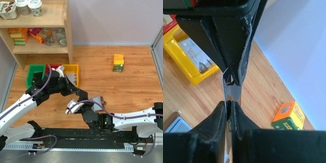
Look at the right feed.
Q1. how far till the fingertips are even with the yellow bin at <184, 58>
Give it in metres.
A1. Roughly 0.174 metres.

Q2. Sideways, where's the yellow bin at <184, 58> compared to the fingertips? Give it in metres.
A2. 0.086 metres to the left.

